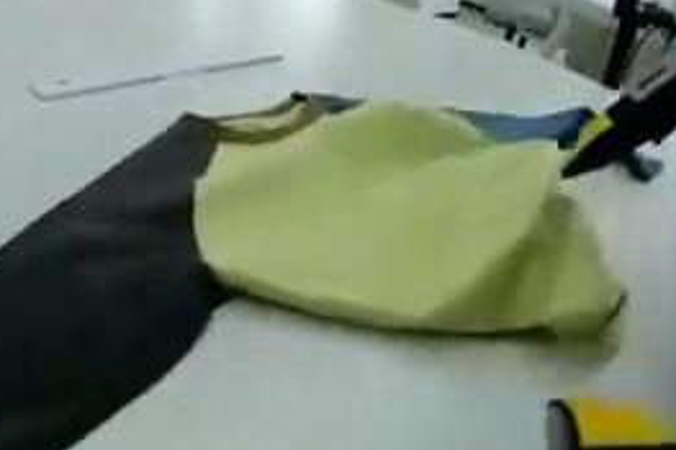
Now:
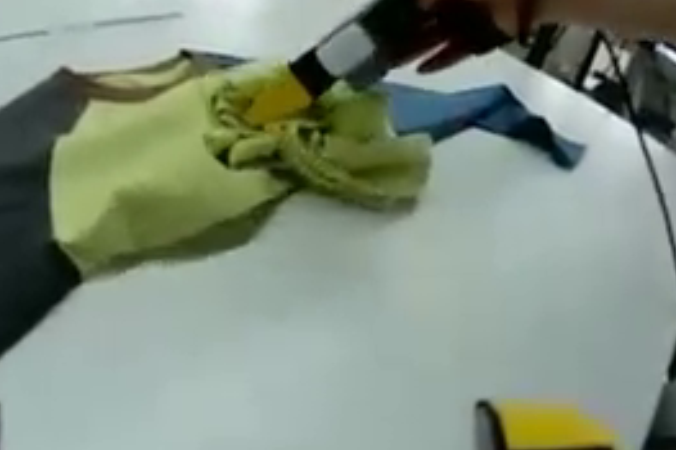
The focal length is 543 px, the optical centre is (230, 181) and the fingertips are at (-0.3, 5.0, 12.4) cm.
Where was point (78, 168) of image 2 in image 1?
[219, 207]
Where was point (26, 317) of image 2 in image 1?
[181, 347]
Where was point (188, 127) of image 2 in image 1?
[319, 167]
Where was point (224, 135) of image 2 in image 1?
[355, 173]
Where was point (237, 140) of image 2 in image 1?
[368, 179]
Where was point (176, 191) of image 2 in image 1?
[318, 228]
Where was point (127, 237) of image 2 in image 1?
[277, 273]
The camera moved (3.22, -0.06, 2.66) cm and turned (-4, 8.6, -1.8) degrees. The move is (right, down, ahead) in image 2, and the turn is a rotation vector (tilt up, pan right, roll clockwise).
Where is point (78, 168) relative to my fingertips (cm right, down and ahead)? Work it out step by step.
Match in image 1: (219, 207)
Lens distortion: too large to triangulate
Estimated depth ≈ 31.3 cm
Right of the camera ≈ -9.0 cm
Down from the camera ≈ -0.8 cm
Offset = (right, down, depth) - fingertips = (-9.0, -0.8, 31.3) - (-0.3, 5.0, 12.4) = (-8.7, -5.8, 18.9) cm
Between the fingers? no
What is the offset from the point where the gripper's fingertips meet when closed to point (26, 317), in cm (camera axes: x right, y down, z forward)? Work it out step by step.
Match in image 1: (181, 347)
Lens distortion: too large to triangulate
Estimated depth ≈ 22.5 cm
Right of the camera ≈ -9.1 cm
Down from the camera ≈ 6.1 cm
Offset = (right, down, depth) - fingertips = (-9.1, 6.1, 22.5) - (-0.3, 5.0, 12.4) = (-8.8, 1.1, 10.1) cm
Between the fingers? no
